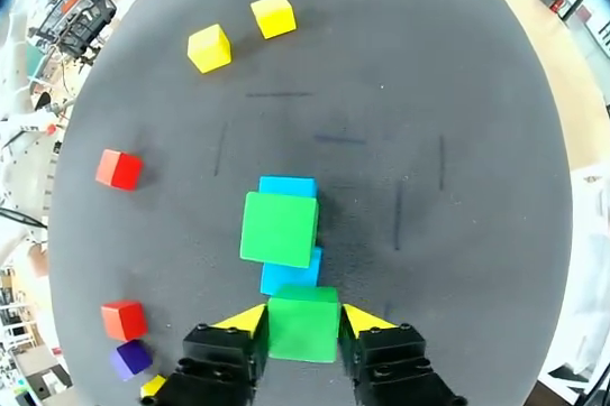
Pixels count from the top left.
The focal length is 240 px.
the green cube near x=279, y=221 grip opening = 30mm.
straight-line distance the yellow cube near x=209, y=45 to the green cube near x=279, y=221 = 169mm.
